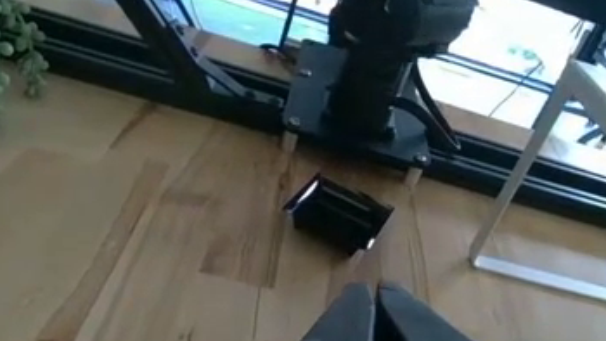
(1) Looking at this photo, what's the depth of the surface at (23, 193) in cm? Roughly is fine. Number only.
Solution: 34
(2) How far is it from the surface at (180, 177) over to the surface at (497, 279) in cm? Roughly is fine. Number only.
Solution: 23
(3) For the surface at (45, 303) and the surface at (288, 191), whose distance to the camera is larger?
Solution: surface at (288, 191)
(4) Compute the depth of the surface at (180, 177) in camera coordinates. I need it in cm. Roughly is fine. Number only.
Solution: 39
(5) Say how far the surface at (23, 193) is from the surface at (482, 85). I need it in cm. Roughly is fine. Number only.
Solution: 297
